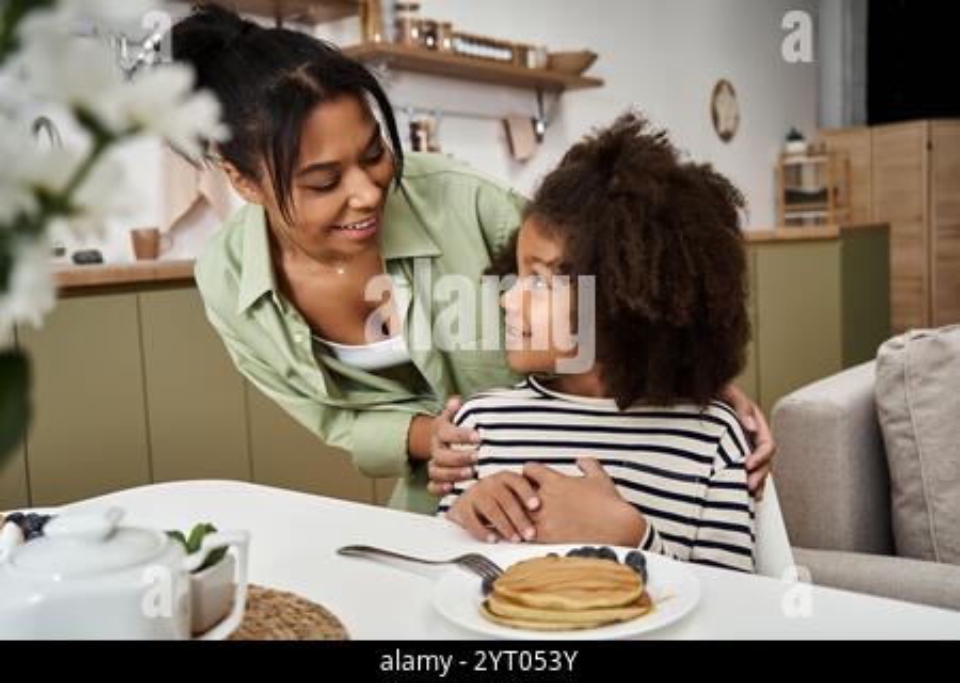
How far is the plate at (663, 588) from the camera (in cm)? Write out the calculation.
Opposite edges: (432, 591), (702, 591)
Physical span: about 21.5 cm
Apparent span = 702 - 432 = 270 px
Focal length: about 1000 px
Distance from the camera = focal length * physical span / apparent span = 1000 * 21.5 / 270 = 79.6 cm
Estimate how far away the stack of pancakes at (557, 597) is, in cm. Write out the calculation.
Opposite edges: (480, 603), (653, 603)
Physical span: about 13.1 cm
Apparent span = 653 - 480 = 173 px
Distance from the camera = focal length * physical span / apparent span = 1000 * 13.1 / 173 = 75.7 cm
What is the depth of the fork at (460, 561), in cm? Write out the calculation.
Opposite edges: (340, 547), (501, 573)
Physical span: about 14.3 cm
Apparent span = sqrt((501 - 340)^2 + (573 - 547)^2) = 163 px
Distance from the camera = focal length * physical span / apparent span = 1000 * 14.3 / 163 = 87.7 cm
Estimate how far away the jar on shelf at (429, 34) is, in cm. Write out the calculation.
Opposite edges: (429, 20), (429, 49)
Physical span: about 11.8 cm
Apparent span = 49 - 20 = 29 px
Distance from the camera = focal length * physical span / apparent span = 1000 * 11.8 / 29 = 406.9 cm
